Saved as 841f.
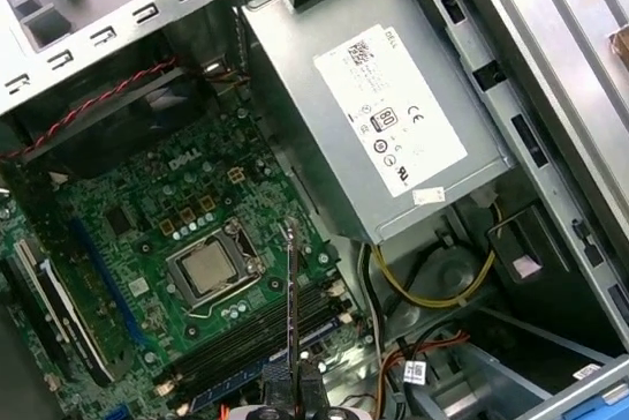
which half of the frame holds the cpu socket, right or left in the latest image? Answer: Left.
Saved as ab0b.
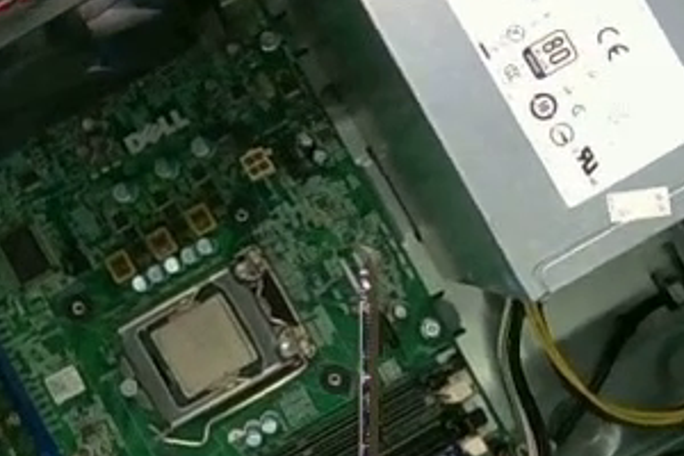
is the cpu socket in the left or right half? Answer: Left.
